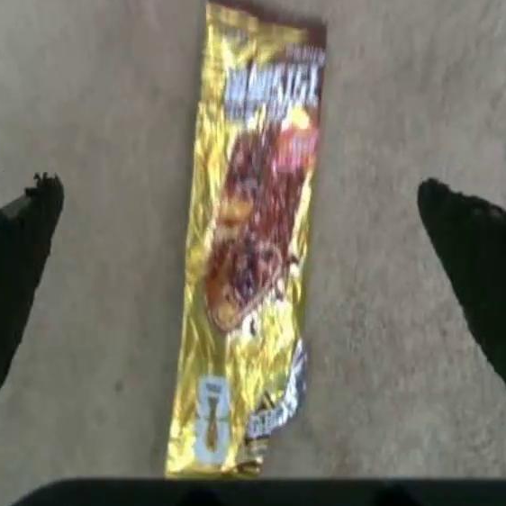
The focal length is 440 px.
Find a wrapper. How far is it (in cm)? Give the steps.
Location: (256, 230)
Endpoints: (187, 233), (307, 244)
Size in the image = √((307 - 187)² + (244 - 233)²) = 121 px
True size ≈ 7.0 cm
Depth = focal length × true size / size in the image = 440 × 7.0 / 121 = 25.5 cm
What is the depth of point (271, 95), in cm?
26.5
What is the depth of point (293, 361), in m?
0.245
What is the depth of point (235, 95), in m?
0.261
